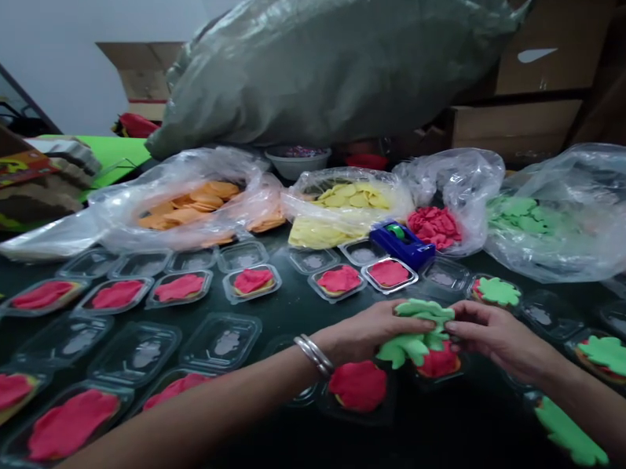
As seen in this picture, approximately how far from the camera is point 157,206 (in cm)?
76.0

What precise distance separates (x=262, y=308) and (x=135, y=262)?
32.3 cm

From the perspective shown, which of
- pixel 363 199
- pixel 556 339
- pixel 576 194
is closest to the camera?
pixel 556 339

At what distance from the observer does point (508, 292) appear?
1.204 feet

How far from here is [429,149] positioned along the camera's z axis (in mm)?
1361

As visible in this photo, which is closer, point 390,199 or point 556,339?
point 556,339

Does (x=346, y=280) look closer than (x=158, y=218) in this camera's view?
Yes

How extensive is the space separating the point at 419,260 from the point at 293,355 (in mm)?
305

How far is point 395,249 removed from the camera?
492 mm

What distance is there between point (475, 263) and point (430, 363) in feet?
1.425

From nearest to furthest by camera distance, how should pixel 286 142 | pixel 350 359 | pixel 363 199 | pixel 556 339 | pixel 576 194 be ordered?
pixel 350 359 → pixel 556 339 → pixel 576 194 → pixel 363 199 → pixel 286 142

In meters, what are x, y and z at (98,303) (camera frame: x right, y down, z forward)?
(-0.333, 0.146, 0.485)

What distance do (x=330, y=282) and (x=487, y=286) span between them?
0.280m

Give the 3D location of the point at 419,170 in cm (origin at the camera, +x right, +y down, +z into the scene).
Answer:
(29.4, -23.5, 63.7)

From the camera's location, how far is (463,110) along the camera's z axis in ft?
3.191

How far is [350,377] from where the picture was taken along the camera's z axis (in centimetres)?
31.6

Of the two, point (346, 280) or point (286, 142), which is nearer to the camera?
point (346, 280)

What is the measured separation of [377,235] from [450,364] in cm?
32.4

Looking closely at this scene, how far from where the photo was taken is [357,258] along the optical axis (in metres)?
0.524

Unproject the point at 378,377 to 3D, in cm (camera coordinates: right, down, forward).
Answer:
(8.3, 23.8, 30.9)

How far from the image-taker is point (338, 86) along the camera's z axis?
715mm

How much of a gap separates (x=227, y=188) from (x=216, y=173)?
0.064 meters

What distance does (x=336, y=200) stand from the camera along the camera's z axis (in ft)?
2.301
